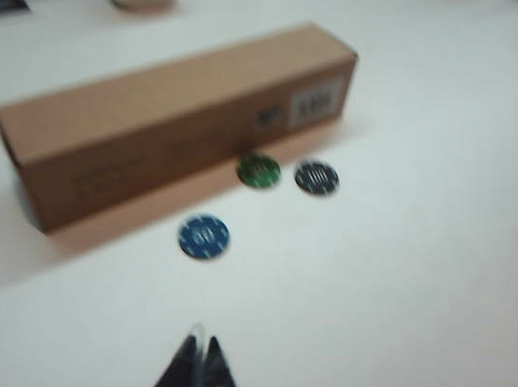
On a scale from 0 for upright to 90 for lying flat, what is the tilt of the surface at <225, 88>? approximately 89°
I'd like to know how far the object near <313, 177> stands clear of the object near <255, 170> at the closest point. approximately 0.013 m
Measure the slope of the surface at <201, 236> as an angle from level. approximately 1°
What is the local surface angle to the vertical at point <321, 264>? approximately 90°
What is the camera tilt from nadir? approximately 40°
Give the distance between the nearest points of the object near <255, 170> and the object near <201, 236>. approximately 0.046 m
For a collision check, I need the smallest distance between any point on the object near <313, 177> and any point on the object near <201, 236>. approximately 0.079 m
